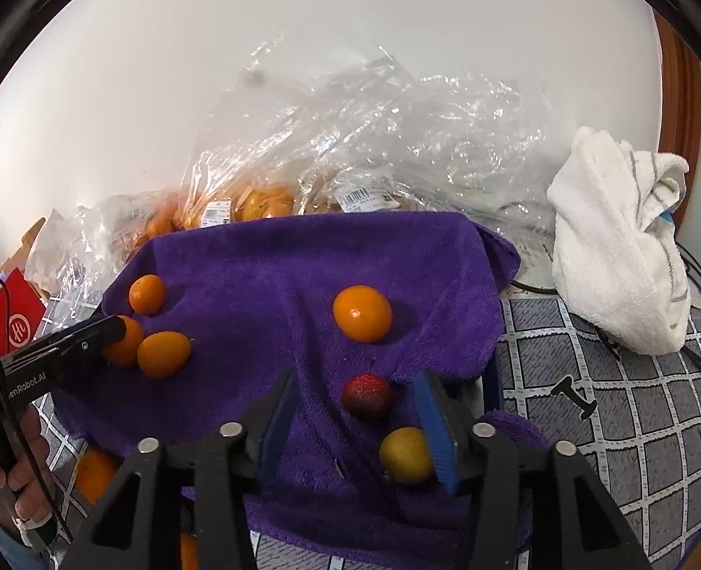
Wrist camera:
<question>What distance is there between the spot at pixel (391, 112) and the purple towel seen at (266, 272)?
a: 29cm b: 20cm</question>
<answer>b</answer>
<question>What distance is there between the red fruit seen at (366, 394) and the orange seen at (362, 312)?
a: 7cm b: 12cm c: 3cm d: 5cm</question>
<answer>d</answer>
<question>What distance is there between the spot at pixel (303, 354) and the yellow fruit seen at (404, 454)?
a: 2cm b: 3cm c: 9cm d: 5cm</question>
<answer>c</answer>
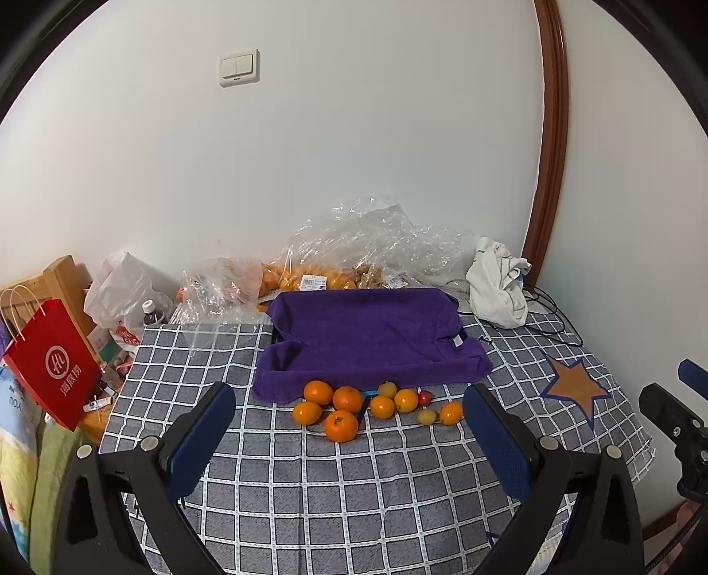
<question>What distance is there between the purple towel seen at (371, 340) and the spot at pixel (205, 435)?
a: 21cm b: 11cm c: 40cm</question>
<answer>c</answer>
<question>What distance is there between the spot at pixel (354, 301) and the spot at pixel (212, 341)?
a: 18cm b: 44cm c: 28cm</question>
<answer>c</answer>
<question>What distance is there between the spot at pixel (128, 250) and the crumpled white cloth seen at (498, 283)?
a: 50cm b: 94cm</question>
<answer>b</answer>
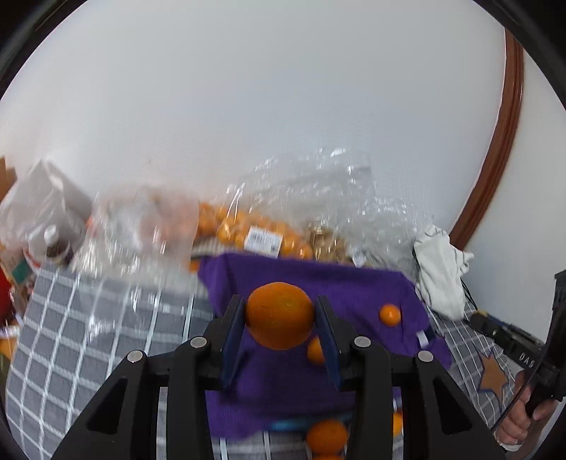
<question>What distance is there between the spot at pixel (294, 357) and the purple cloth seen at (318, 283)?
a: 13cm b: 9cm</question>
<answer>a</answer>
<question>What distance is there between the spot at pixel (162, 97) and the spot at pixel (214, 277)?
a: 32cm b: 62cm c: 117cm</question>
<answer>a</answer>
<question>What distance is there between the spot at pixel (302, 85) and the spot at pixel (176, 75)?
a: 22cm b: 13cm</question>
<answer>a</answer>
